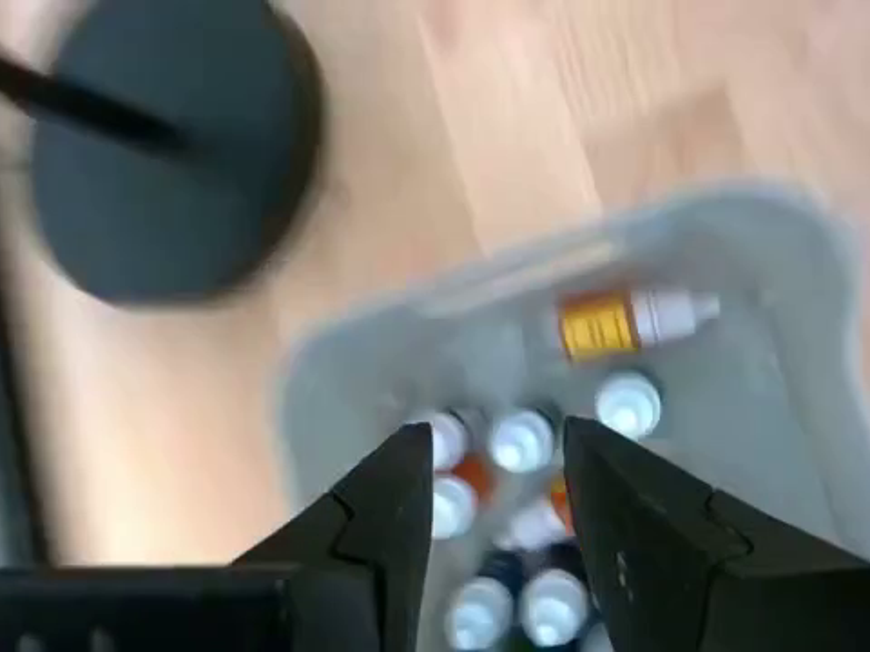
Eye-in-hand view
[INFO] gripper advance to level with the grey tray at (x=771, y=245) (centimeters): 7.3
[INFO] Own-frame vertical end effector shift toward the small bottles: down
[INFO] gripper advance to level with the small bottles (centimeters): 6.5
[INFO] gripper-frame vertical shift to the grey tray (centimeters; use signs: + is up): 2.1
[INFO] the grey tray left or right of hand: right
